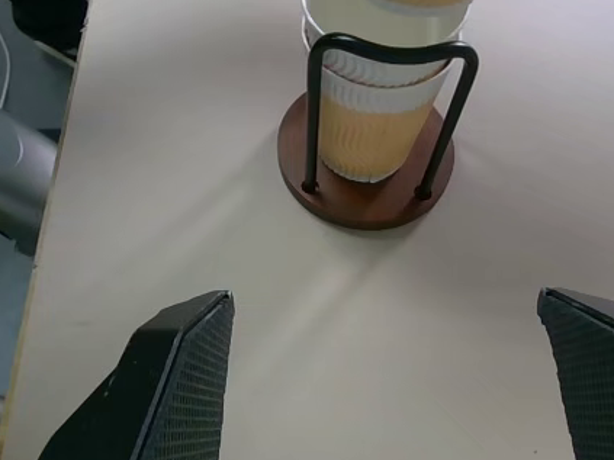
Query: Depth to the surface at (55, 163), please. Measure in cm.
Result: 33.4 cm
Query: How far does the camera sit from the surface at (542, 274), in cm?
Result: 31.4 cm
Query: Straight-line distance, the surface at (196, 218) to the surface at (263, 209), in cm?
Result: 3.8 cm
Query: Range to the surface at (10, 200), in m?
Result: 0.483 m
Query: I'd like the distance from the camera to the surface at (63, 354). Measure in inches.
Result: 11.3 in
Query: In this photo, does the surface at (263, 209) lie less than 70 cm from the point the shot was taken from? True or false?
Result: true
